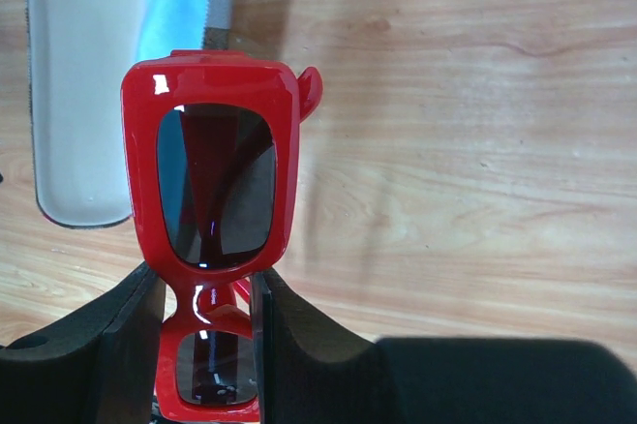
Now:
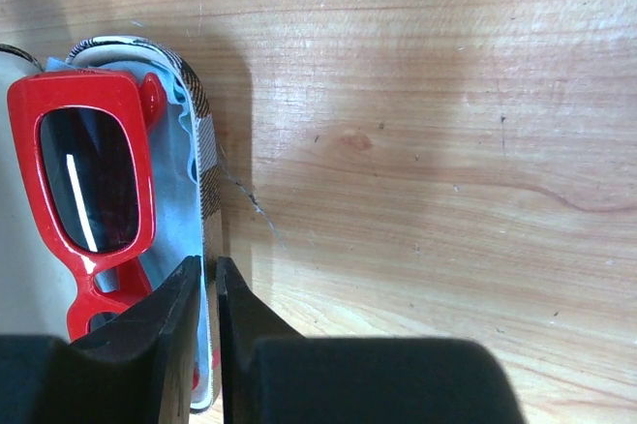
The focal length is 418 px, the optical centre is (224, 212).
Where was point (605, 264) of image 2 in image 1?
[550, 96]
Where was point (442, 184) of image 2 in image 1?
[440, 50]
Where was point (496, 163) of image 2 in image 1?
[476, 28]
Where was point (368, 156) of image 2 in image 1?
[387, 35]
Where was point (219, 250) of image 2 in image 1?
hidden
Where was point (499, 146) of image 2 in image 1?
[478, 16]
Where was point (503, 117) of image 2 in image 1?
out of view
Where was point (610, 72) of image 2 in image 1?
out of view
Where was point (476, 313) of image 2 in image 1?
[466, 153]
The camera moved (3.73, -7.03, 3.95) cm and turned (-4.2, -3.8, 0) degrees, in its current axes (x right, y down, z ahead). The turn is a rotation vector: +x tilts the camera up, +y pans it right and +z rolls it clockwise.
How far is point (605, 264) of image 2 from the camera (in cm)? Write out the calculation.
Match in image 1: (550, 96)
Lens distortion: small
Corrected for the turn = (550, 96) rotated by (4.2, 3.8, 0) degrees = (606, 54)
Shift in y = 54 - 264 = -210 px
Pixels from centre = 54 - 212 = -158 px
Depth = (focal length · move down - pixels from centre · move ahead) / shift = (418 · (-7.03) - (-158) · 3.95) / (-210) = (-2938.54 - (-624.1)) / (-210) = -2314.44 / (-210) = 11.0 cm
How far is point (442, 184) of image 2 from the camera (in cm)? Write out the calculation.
Match in image 1: (440, 50)
Lens distortion: small
Corrected for the turn = (440, 50) rotated by (4.2, 3.8, 0) degrees = (484, 7)
Shift in y = 7 - 184 = -177 px
Pixels from centre = 7 - 212 = -205 px
Depth = (focal length · move down - pixels from centre · move ahead) / shift = (418 · (-7.03) - (-205) · 3.95) / (-177) = (-2938.54 - (-809.75)) / (-177) = -2128.79 / (-177) = 12.0 cm
